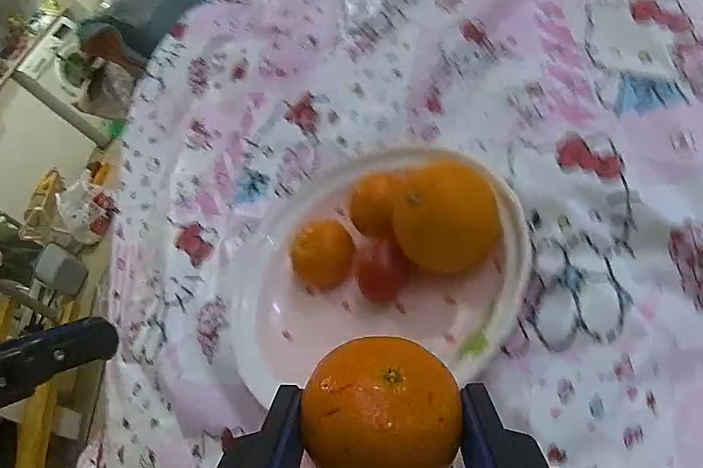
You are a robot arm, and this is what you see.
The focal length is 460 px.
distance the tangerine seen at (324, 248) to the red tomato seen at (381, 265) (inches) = 1.7
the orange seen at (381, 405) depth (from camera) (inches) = 4.1
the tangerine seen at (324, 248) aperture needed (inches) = 1.7
